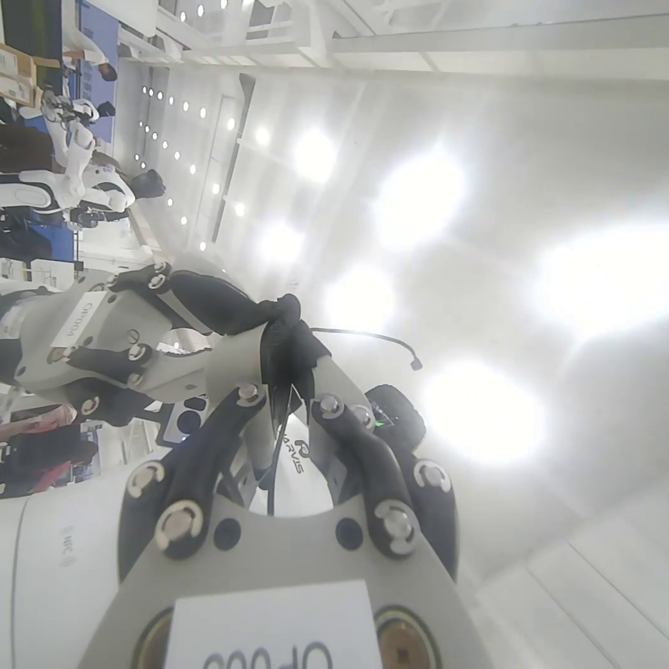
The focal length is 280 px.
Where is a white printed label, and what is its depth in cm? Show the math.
Location: (303, 626)
Edges: (172, 624), (374, 624)
Span in the image = 374 - 172 = 202 px
True span ≈ 3.6 cm
Distance = focal length × true span / span in the image = 280 × 3.6 / 202 = 5.0 cm
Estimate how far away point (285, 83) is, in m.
4.65
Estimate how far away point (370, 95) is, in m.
3.94
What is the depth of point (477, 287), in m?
3.33
